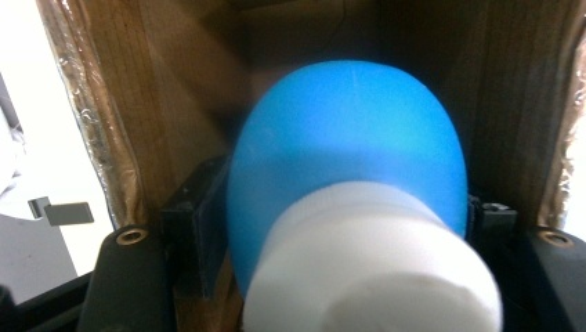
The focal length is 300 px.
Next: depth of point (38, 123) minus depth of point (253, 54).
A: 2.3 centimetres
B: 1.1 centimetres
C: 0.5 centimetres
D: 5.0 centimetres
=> D
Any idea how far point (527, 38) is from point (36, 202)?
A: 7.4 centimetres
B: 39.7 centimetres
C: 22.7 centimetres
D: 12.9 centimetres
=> B
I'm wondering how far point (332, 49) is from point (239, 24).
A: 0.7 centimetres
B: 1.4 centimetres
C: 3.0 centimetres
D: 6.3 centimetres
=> D
